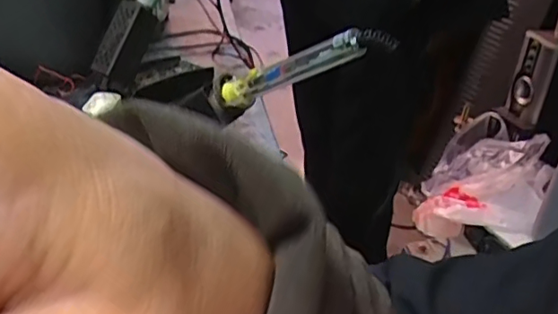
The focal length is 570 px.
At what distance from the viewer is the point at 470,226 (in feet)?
4.967

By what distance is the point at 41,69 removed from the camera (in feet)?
2.397

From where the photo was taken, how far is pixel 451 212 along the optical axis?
4.998ft

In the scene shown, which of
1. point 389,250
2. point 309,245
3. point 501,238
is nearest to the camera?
point 309,245

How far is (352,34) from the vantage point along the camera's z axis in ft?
1.418

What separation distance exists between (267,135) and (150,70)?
23.1 centimetres

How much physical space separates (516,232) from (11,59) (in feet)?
4.137

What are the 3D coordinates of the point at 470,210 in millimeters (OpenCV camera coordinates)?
(508, 142, 1522)

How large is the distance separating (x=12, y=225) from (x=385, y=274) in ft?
0.836

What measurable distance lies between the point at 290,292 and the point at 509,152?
1541 mm

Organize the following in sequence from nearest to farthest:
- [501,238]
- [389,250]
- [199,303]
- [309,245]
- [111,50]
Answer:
[199,303] → [309,245] → [111,50] → [501,238] → [389,250]

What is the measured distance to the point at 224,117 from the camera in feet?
1.722

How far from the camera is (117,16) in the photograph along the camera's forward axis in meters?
0.711

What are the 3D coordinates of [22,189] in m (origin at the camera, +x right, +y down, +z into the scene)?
(-0.039, 0.005, 0.086)

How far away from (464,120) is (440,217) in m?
0.445

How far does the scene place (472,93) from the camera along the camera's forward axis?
194.1cm

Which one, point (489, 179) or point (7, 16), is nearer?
point (7, 16)

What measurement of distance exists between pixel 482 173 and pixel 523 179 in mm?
125

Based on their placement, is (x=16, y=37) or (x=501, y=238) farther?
(x=501, y=238)

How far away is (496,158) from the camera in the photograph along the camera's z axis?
1.575 meters

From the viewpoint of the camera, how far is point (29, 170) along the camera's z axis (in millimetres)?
88

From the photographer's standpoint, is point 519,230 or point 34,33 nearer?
point 34,33

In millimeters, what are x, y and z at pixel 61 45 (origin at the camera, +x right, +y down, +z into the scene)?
(-286, -147, 755)
